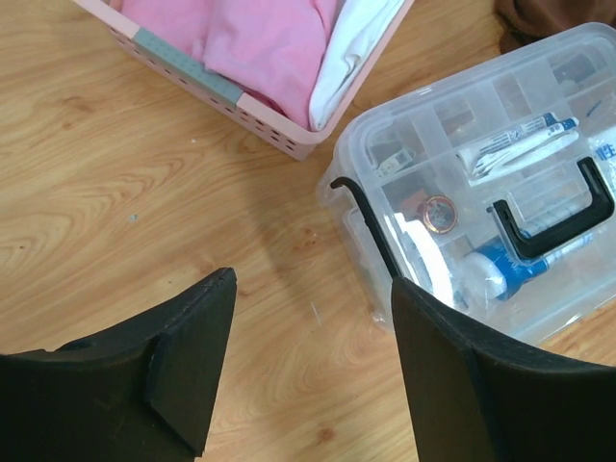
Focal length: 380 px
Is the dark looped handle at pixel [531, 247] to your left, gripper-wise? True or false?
False

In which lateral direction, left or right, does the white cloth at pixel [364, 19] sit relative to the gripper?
Right

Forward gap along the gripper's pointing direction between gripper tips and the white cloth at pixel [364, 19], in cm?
21.9 cm

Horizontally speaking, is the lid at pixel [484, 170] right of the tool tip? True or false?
True

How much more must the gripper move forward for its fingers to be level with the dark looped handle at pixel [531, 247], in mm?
58 mm

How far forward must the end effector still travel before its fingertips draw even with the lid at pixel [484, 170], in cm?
9.5 cm

